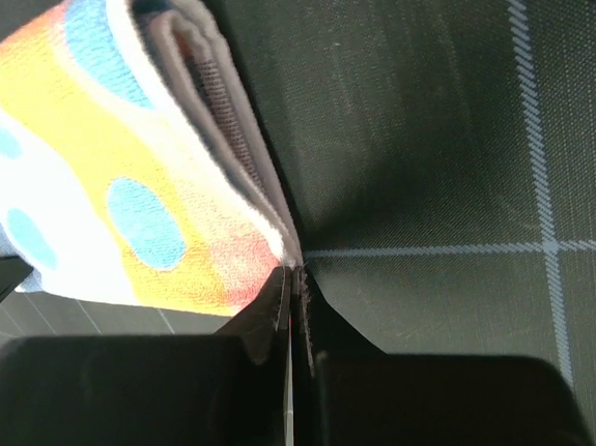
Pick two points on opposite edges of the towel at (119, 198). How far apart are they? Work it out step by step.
Actual span ~ 13.1 cm
Endpoints: (48, 12), (162, 307)
Apparent span = sqrt((162 - 48)**2 + (307 - 12)**2) = 316 px
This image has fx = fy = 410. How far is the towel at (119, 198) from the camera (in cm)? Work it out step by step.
Distance from the camera = focal length * actual span / apparent span = 410 * 13.1 / 316 = 17.0 cm
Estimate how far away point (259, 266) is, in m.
0.153
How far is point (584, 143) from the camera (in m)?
0.091
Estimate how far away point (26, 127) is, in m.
0.166
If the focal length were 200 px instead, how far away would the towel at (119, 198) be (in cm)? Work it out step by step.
Distance from the camera = focal length * actual span / apparent span = 200 * 13.1 / 316 = 8.3 cm
